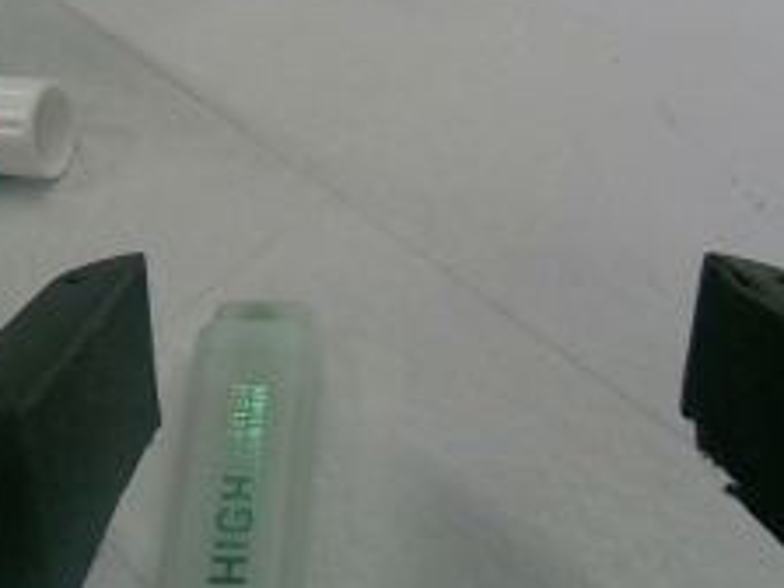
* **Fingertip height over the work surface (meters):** 0.049
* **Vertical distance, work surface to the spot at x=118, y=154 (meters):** 0.000
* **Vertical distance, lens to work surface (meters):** 0.142
